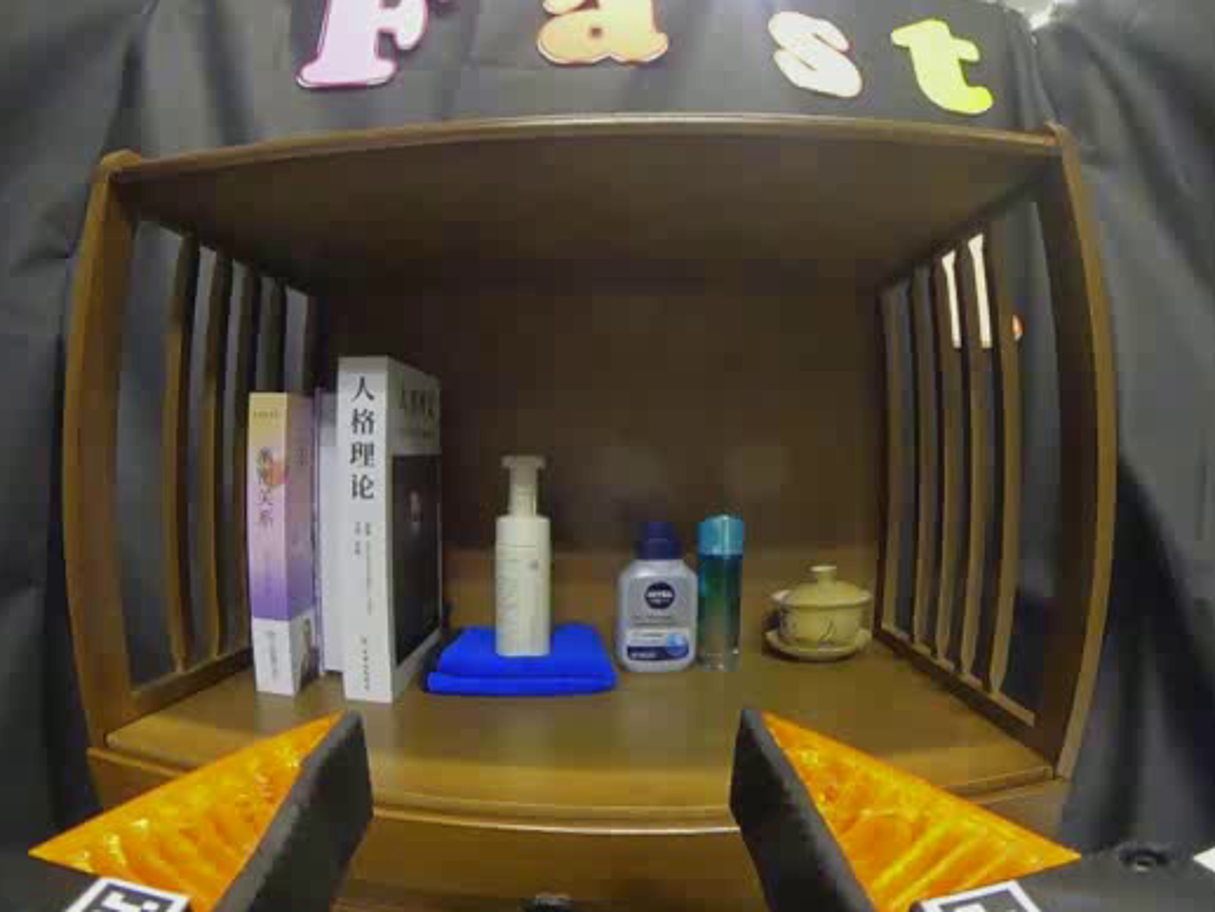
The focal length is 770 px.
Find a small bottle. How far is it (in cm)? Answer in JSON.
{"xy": [654, 586], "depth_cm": 56.4}
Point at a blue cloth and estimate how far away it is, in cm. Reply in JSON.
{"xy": [569, 668], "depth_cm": 52.0}
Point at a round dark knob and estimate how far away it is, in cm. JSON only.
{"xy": [548, 910], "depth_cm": 29.9}
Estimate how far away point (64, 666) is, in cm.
79.9
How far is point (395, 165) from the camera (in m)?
0.40
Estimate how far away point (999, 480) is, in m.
0.43
